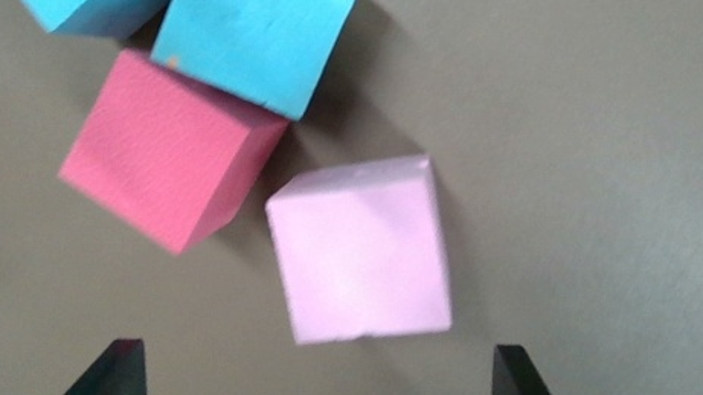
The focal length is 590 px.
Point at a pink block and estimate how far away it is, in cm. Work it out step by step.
Position in the image: (363, 249)
Opposite edges: (280, 265), (443, 240)
Size in pixels = √((443 - 280)² + (265 - 240)²) = 165 px
Real size ≈ 6.3 cm
Depth = focal length × real size / size in pixels = 590 × 6.3 / 165 = 22.5 cm
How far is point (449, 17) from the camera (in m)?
0.27
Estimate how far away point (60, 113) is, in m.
0.30
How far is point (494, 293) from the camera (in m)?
0.28
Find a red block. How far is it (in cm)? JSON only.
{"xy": [170, 153], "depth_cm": 23.0}
